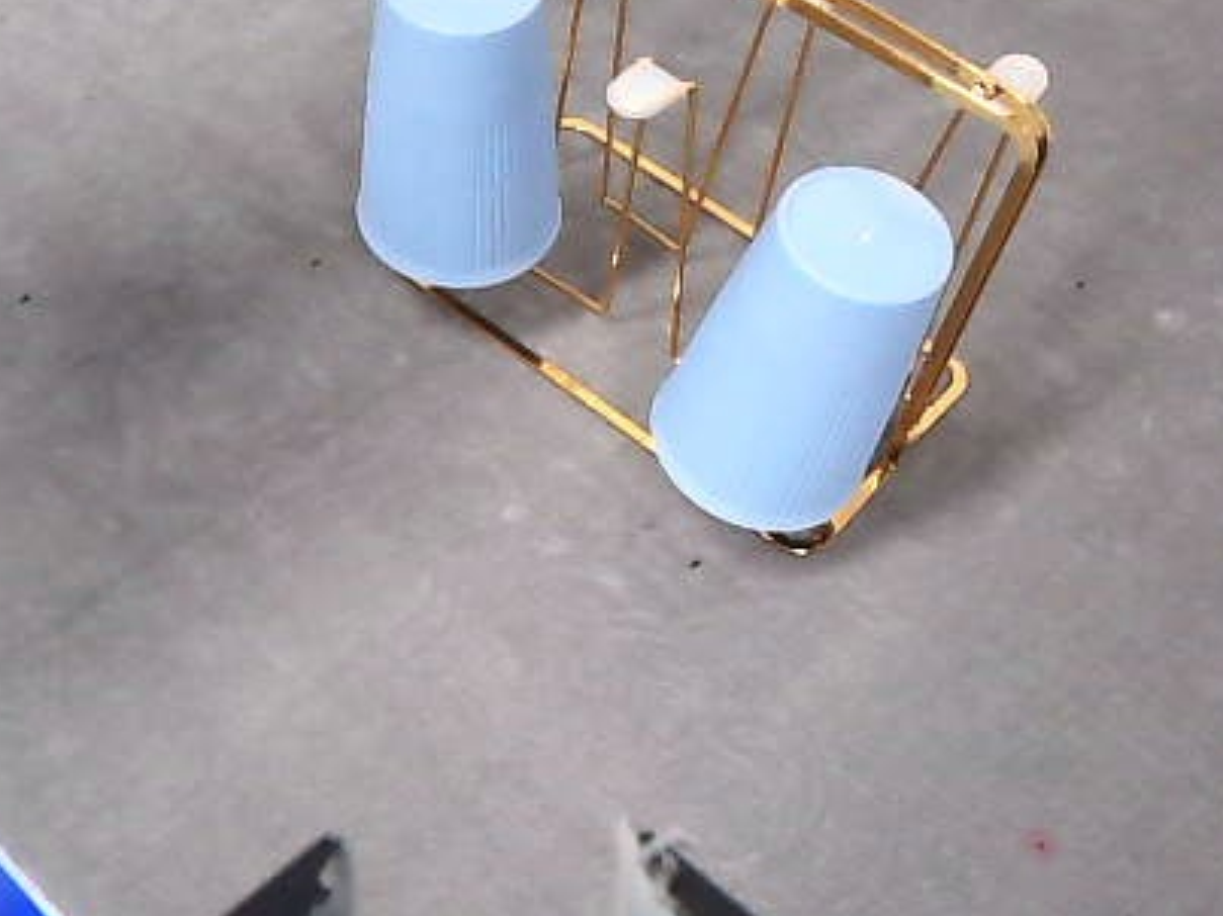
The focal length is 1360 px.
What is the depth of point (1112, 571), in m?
0.54
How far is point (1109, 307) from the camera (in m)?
0.60
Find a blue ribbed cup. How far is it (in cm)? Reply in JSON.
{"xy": [462, 156], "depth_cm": 48.3}
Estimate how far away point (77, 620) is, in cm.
49.4
